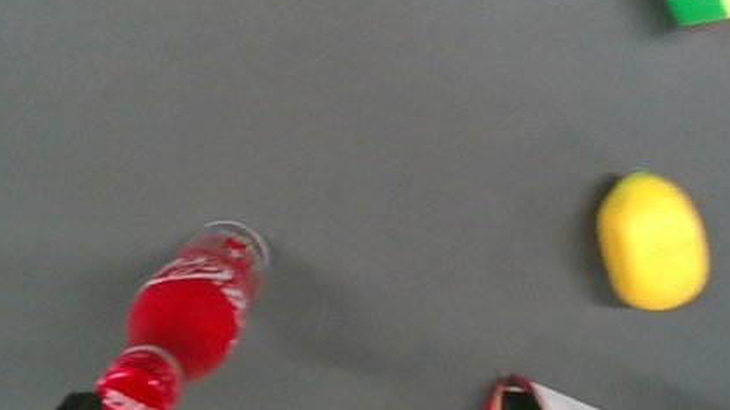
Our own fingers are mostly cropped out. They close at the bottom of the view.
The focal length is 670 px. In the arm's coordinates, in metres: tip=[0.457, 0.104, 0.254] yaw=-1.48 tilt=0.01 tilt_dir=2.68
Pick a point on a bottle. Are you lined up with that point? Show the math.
Bottle: pixel (187, 311)
Where the gripper would land: (325, 200)
Error right in the picture ≈ -0.061 m
Error up in the picture ≈ -0.027 m
Picture right, in the arm's axes = (cos(yaw), sin(yaw)) = (cos(-1.48), sin(-1.48)) = (0.091, -0.996)
Picture up, in the arm's axes = (-sin(yaw), cos(yaw)) = (0.996, 0.091)
Move = error right × picture right + error up × picture up = -0.061 × (0.091, -0.996) + (-0.027) × (0.996, 0.091) = (-0.032, 0.058) m
Target = tip + move = (0.457, 0.104) + (-0.032, 0.058) = (0.425, 0.162) m
Distance to move = √((-0.032)² + 0.058²) = 0.066 m
Lined up (within 0.02 m)? 0.066 ≥ 0.02, so no
